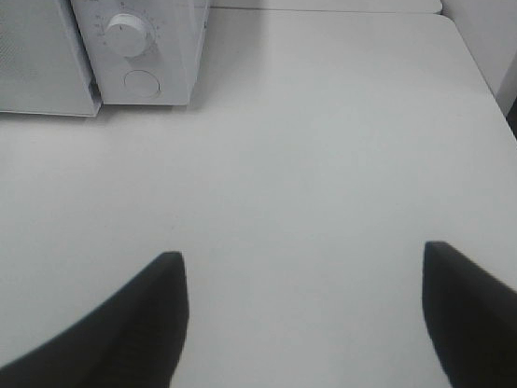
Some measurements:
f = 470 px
Describe the move, relative to the hand, that would put the fingertips at the microwave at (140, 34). (in millimeters) No need to be exact.
Left 137 millimetres, then up 24 millimetres, then forward 342 millimetres.
